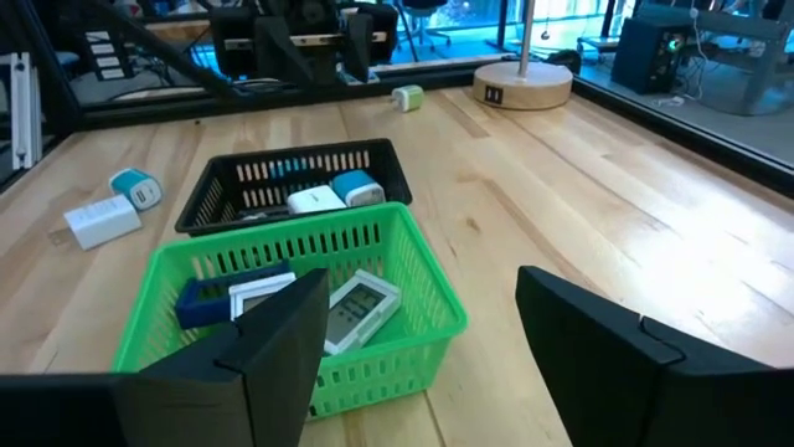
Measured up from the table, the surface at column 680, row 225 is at zero centimetres.
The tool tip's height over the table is twelve centimetres.
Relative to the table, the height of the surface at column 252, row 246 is five centimetres.
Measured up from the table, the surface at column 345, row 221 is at five centimetres.
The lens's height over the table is twenty centimetres.
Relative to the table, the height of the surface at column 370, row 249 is three centimetres.
